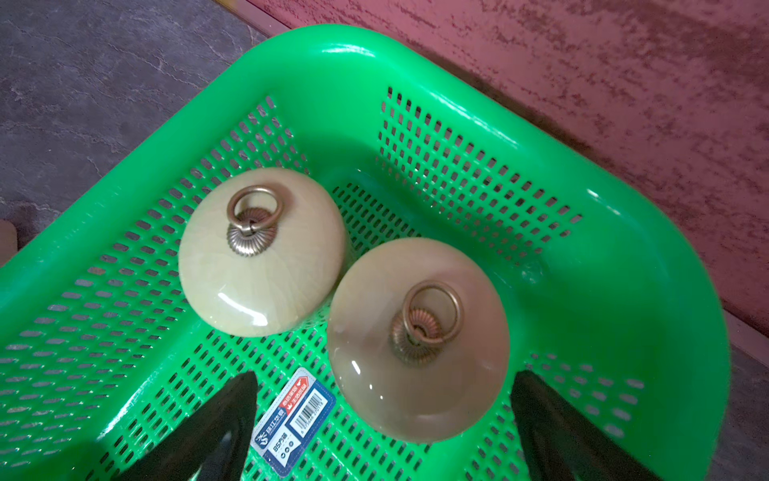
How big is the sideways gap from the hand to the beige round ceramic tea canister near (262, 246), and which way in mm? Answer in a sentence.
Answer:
The sideways correction needed to align the end effector with the beige round ceramic tea canister near (262, 246) is 55 mm left.
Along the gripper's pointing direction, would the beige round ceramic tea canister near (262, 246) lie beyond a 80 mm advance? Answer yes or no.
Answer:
no
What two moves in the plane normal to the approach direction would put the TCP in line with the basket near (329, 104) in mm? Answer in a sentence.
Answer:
To center the basket on the tool axis, the gripper moves 36 mm left and 81 mm up.
